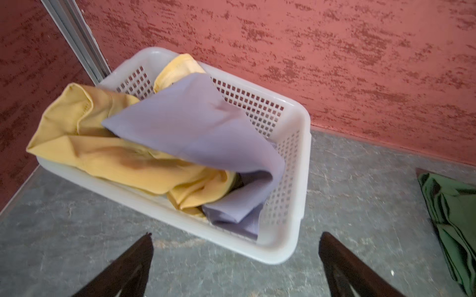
(1) does the gripper need to shift left to line up with the white basket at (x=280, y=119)
Solution: No.
(2) How far past the fingertips, in the pointing direction, is the white basket? Answer in centimeters. No need to be exact.
Solution: 27 cm in the pointing direction.
